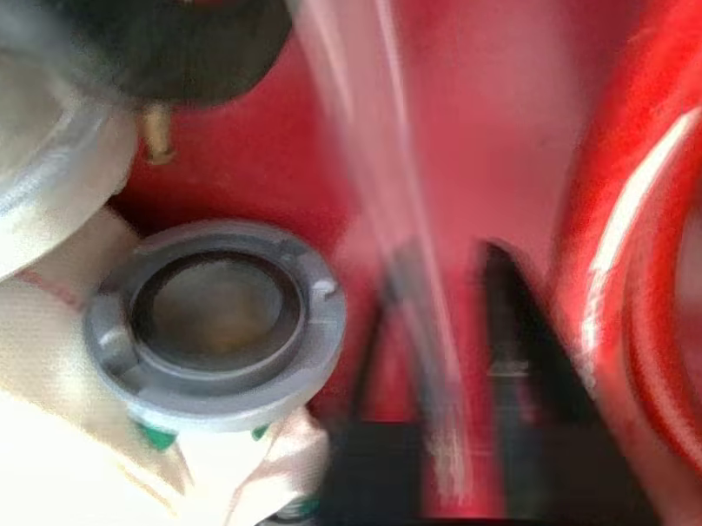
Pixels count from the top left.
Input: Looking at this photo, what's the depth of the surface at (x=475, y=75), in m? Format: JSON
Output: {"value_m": 0.21}
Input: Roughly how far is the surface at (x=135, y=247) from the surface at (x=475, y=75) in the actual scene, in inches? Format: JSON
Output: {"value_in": 7}
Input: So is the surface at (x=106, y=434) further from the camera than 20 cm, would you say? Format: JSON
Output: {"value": true}
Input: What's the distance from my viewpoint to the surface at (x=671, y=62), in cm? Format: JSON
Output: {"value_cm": 9}
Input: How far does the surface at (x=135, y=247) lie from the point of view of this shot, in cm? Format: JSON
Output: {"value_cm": 27}
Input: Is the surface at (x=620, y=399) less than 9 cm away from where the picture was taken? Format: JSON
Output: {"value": false}
